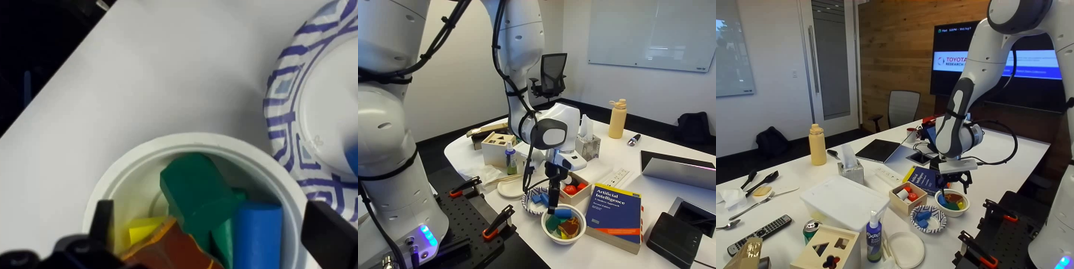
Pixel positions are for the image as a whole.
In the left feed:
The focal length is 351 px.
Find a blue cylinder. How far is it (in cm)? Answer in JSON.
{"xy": [257, 247], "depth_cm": 24.5}
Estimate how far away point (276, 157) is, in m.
0.23
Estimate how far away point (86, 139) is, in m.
0.30
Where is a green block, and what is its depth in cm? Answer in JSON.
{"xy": [193, 183], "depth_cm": 23.7}
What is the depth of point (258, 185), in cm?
25.9
